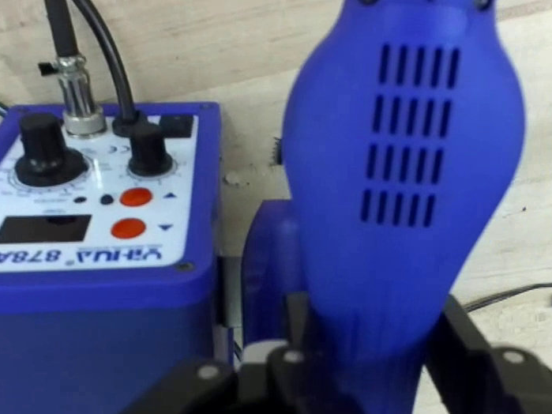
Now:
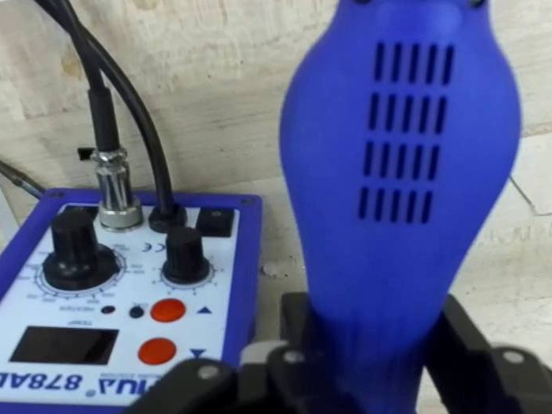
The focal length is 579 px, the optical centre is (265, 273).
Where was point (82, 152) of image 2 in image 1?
[43, 67]
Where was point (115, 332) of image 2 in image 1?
[88, 216]
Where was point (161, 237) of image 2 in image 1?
[125, 140]
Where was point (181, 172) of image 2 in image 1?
[140, 83]
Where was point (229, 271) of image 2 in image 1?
[191, 165]
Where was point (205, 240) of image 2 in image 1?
[167, 141]
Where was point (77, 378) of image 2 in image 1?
[56, 252]
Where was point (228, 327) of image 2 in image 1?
[192, 207]
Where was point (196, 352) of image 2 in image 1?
[164, 227]
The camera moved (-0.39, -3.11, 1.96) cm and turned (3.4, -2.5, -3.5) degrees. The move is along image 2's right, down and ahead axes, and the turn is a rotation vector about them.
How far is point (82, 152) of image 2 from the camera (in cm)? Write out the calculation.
Same point in image 1: (43, 67)
Lens distortion: small
With the camera's turn undone = (43, 67) rotated by (-3.4, 2.5, 3.5) degrees = (87, 96)
Parallax in y = 96 - 152 = -56 px
Pixels from centre = 96 - 273 = -177 px
Depth = (focal length * move down - pixels from centre * move ahead) / parallax = (579 * (-3.11) - (-177) * 1.96) / (-56) = (-1800.69 - (-346.92)) / (-56) = -1453.77 / (-56) = 26.0 cm
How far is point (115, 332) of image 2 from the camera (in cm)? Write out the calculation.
Same point in image 1: (88, 216)
Lens distortion: small
With the camera's turn undone = (88, 216) rotated by (-3.4, 2.5, 3.5) degrees = (119, 241)
Parallax in y = 241 - 332 = -91 px
Pixels from centre = 241 - 273 = -32 px
Depth = (focal length * move down - pixels from centre * move ahead) / parallax = (579 * (-3.11) - (-32) * 1.96) / (-91) = (-1800.69 - (-62.72)) / (-91) = -1737.97 / (-91) = 19.1 cm
